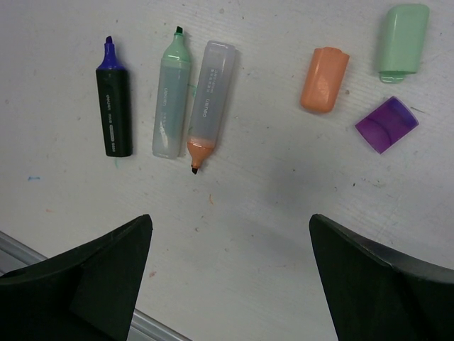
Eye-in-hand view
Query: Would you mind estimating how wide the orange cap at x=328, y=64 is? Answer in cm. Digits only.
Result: 2.3
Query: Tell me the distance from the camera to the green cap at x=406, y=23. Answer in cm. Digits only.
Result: 16.9
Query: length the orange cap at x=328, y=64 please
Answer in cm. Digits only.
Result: 4.2
